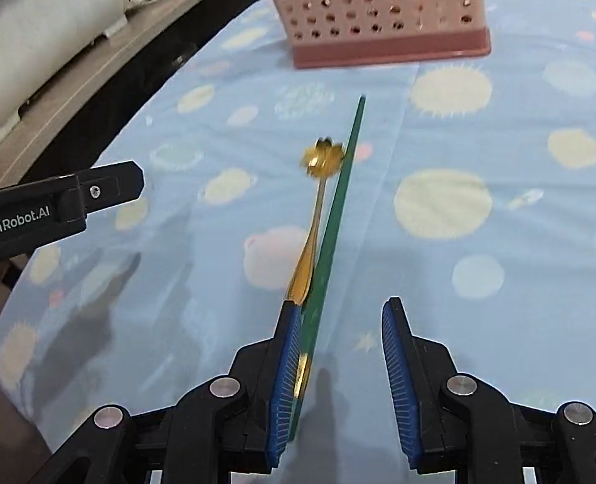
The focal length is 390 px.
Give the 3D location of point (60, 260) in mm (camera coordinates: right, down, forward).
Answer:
(-211, 20, 297)

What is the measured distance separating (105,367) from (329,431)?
0.480ft

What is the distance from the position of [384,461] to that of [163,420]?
9.7 cm

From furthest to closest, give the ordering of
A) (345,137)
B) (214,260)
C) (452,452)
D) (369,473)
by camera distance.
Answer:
(345,137) > (214,260) > (369,473) > (452,452)

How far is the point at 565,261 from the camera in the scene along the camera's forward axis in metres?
0.152

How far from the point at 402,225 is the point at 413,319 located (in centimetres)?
5.5

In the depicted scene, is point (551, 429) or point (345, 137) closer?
point (551, 429)

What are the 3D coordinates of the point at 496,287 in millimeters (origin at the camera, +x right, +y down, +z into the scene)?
(90, 22, 160)

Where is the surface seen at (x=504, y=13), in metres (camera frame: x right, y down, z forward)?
(0.204, -0.230, 0.301)

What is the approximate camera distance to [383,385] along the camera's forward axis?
15.5cm

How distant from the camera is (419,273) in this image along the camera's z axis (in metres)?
0.180

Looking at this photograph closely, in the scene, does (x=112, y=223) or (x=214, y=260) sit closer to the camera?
(x=214, y=260)

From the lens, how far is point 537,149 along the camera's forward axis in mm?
195

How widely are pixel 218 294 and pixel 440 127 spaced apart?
17.3 cm

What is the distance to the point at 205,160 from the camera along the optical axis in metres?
0.302

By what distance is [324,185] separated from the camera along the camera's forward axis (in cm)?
23.8

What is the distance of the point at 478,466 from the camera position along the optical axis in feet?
0.174

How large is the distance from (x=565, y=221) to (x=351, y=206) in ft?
0.391

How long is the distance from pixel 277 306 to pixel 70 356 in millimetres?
158

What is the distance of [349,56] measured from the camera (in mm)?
313

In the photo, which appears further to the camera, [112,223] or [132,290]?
[112,223]

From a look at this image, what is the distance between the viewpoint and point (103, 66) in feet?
1.311

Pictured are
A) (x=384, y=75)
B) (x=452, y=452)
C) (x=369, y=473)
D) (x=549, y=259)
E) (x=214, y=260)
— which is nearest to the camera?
(x=452, y=452)
